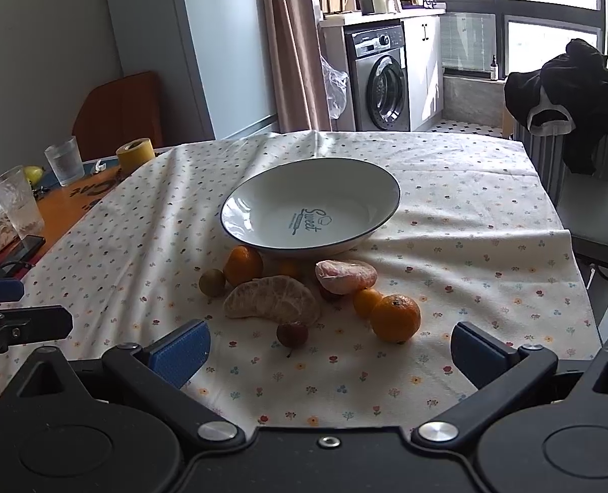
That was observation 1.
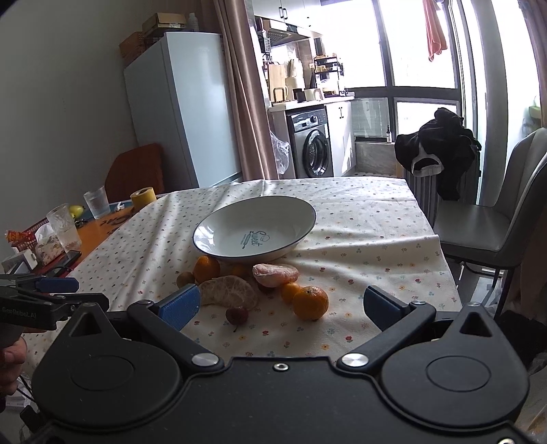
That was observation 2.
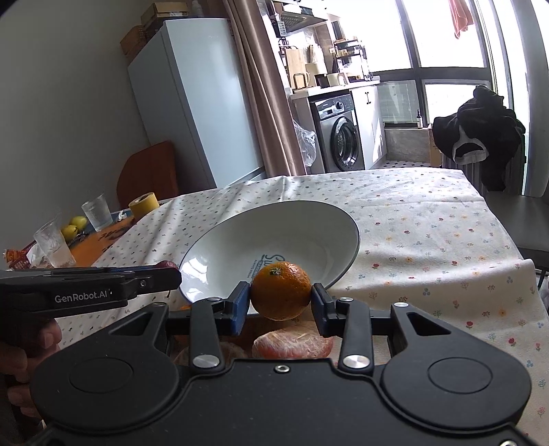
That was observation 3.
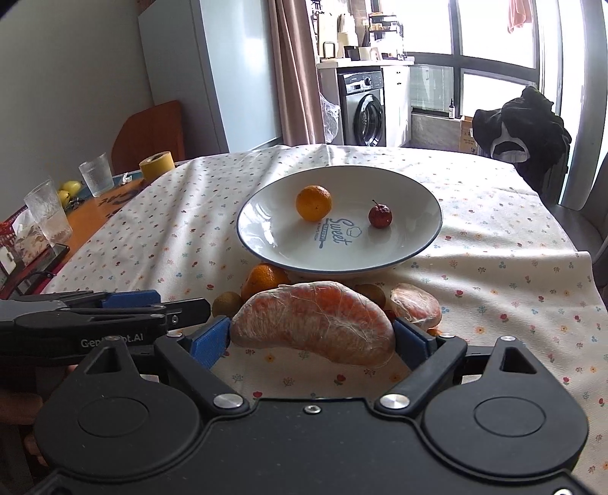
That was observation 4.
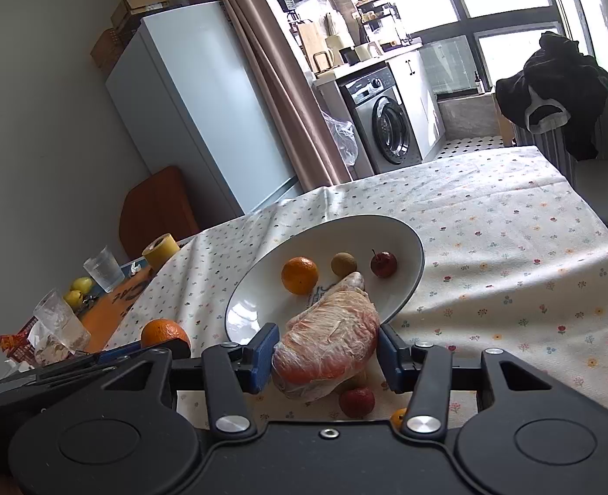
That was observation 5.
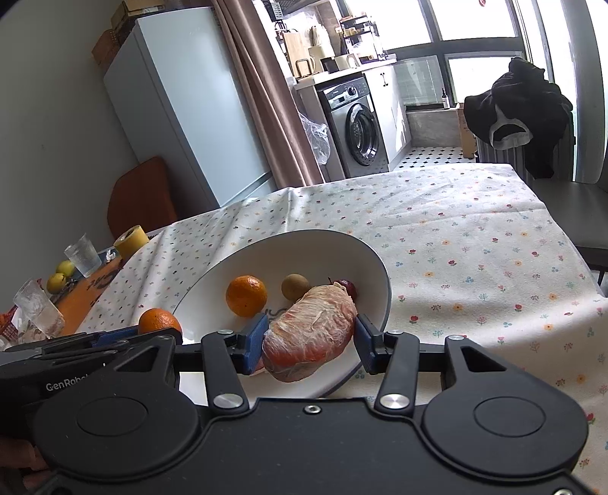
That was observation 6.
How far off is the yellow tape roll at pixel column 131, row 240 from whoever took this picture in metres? Approx. 0.52m
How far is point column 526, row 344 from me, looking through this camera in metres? Approx. 0.14m
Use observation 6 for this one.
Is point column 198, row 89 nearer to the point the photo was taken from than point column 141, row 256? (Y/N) N
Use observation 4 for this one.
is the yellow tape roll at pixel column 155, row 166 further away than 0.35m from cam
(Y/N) Y
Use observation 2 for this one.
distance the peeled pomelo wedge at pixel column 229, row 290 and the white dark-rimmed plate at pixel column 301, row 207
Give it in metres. Approx. 0.21m
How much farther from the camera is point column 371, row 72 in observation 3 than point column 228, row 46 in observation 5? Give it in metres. 1.19m
